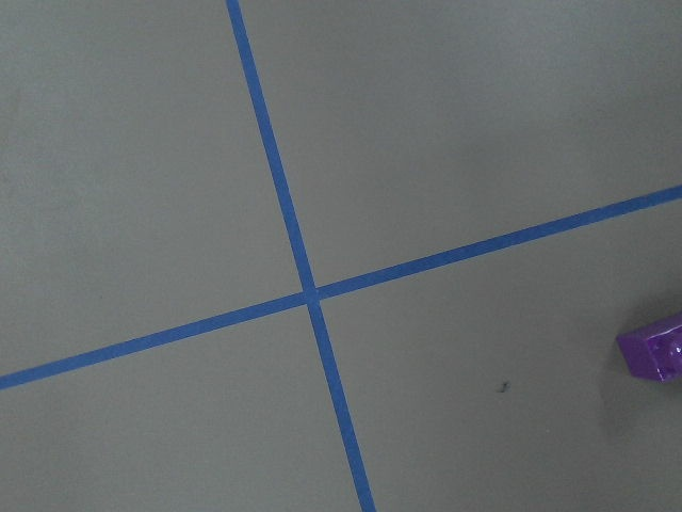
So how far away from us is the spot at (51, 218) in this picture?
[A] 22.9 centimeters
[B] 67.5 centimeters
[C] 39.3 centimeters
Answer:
C
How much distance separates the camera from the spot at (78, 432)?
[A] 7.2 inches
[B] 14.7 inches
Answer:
B
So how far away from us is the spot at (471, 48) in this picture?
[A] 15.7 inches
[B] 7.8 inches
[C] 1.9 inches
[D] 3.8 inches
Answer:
A
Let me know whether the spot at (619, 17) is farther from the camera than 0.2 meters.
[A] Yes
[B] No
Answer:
A
